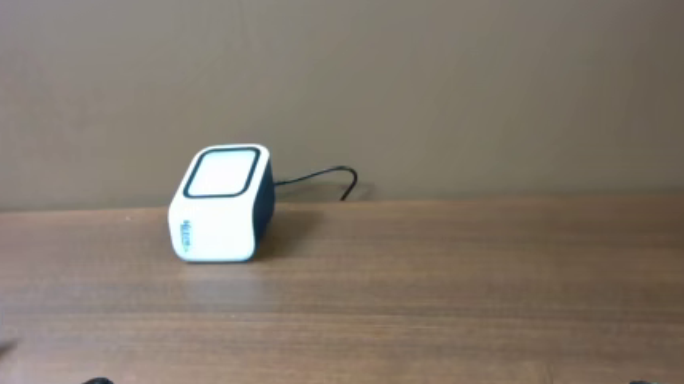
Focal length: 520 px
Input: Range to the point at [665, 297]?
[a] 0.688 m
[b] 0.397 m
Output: b
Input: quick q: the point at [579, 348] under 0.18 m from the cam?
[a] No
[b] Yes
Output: a
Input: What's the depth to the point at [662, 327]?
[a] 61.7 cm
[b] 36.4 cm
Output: b
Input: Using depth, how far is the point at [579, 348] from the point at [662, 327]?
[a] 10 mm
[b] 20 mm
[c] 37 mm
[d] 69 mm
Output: d
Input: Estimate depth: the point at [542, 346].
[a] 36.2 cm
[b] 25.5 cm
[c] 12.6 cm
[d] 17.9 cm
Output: a
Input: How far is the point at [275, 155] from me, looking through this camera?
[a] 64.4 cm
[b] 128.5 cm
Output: a
